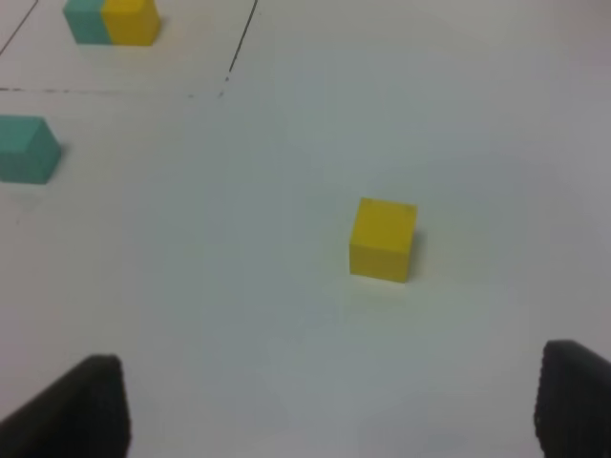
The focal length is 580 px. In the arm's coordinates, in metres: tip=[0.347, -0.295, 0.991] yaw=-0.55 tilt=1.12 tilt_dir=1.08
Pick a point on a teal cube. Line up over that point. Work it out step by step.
Teal cube: at (31, 152)
Going straight down, the gripper lands: below the image
Error right in the image ≈ -0.234 m
Error up in the image ≈ 0.299 m
Image right, in the arm's axes = (cos(yaw), sin(yaw)) = (cos(-0.55), sin(-0.55)) = (0.853, -0.523)
Image up, in the arm's axes = (-sin(yaw), cos(yaw)) = (0.523, 0.853)
Move = error right × image right + error up × image up = -0.234 × (0.853, -0.523) + 0.299 × (0.523, 0.853) = (-0.043, 0.377) m
Target = tip + move = (0.347, -0.295) + (-0.043, 0.377) = (0.304, 0.082) m
Length of the move = √((-0.043)² + 0.377²) = 0.379 m
Lined up already (within 0.02 m)? 0.379 ≥ 0.02, so no
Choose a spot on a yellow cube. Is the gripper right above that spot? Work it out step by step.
Yellow cube: at (385, 224)
Going straight down, the gripper lands: below the image
Error right in the image ≈ 0.036 m
Error up in the image ≈ 0.205 m
Image right, in the arm's axes = (cos(yaw), sin(yaw)) = (cos(-0.55), sin(-0.55)) = (0.853, -0.523)
Image up, in the arm's axes = (-sin(yaw), cos(yaw)) = (0.523, 0.853)
Move = error right × image right + error up × image up = 0.036 × (0.853, -0.523) + 0.205 × (0.523, 0.853) = (0.138, 0.156) m
Target = tip + move = (0.347, -0.295) + (0.138, 0.156) = (0.485, -0.139) m
Length of the move = √(0.138² + 0.156²) = 0.208 m
Lined up (within 0.02 m)? 0.208 ≥ 0.02, so no
